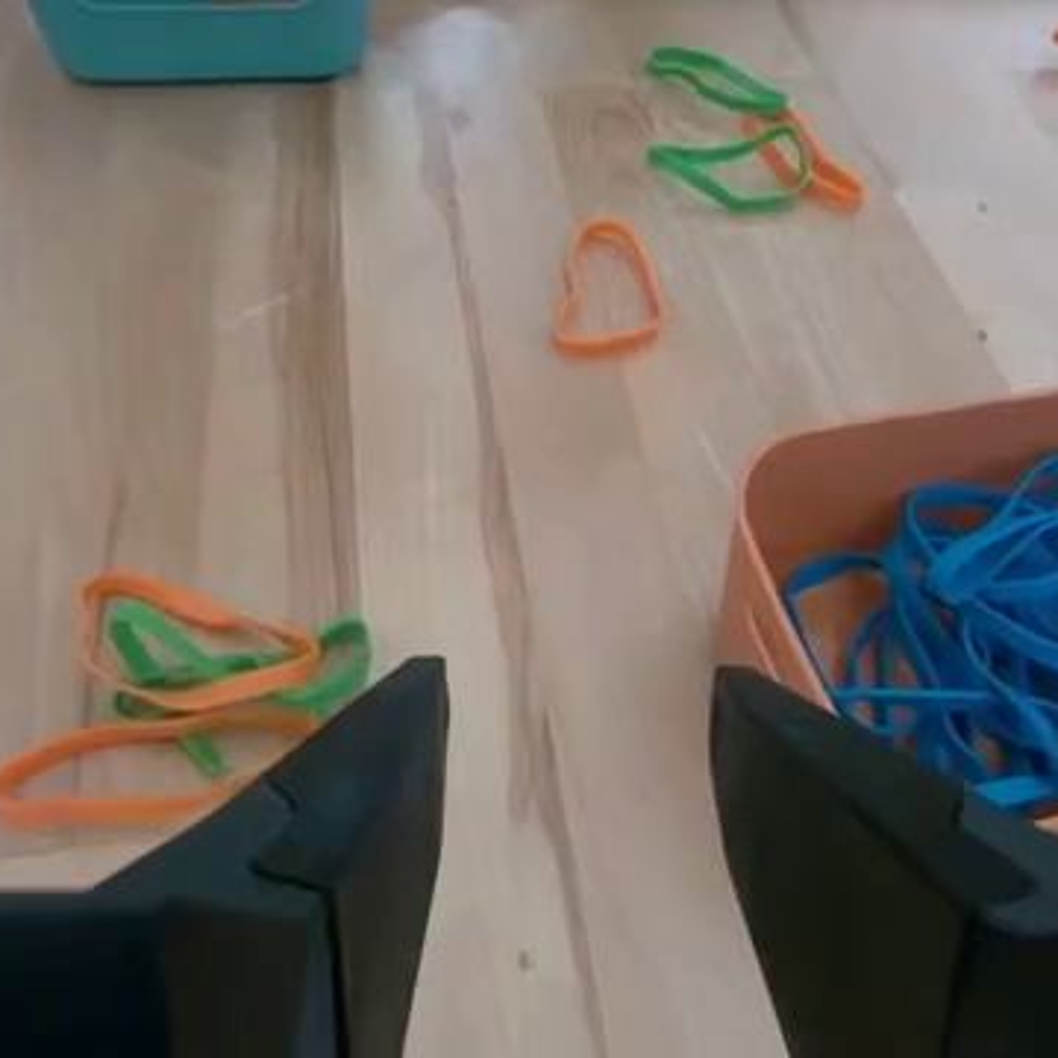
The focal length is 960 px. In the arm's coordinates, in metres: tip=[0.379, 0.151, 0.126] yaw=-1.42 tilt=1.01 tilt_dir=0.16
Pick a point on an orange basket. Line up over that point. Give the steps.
Orange basket: at (844, 483)
Spot straight below the gripper: (551, 969)
Gap right in the picture ≈ 0.082 m
Gap up in the picture ≈ 0.116 m
Picture right, in the arm's axes = (cos(yaw), sin(yaw)) = (cos(-1.42), sin(-1.42)) = (0.150, -0.989)
Picture up, in the arm's axes = (-sin(yaw), cos(yaw)) = (0.989, 0.150)
Move = gap right × picture right + gap up × picture up = 0.082 × (0.150, -0.989) + 0.116 × (0.989, 0.150) = (0.127, -0.064) m
Target = tip + move = (0.379, 0.151) + (0.127, -0.064) = (0.506, 0.087) m
Distance to move = √(0.127² + (-0.064)²) = 0.142 m
Lined up before the move (within 0.02 m)? 0.142 ≥ 0.02, so no
